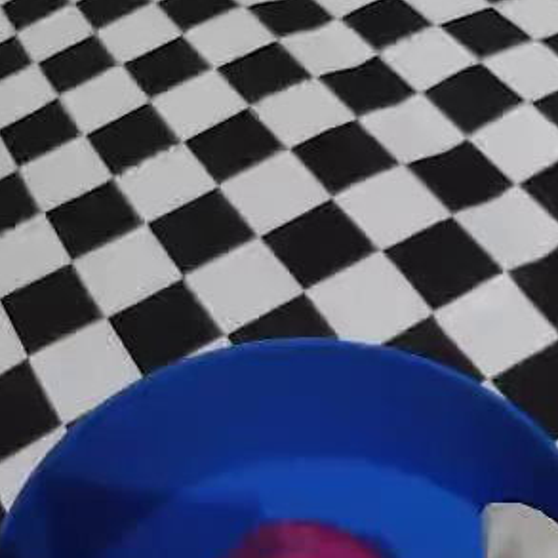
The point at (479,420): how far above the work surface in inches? Approx. 1.3 inches
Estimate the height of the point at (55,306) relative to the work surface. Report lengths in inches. Approx. 0.0 inches
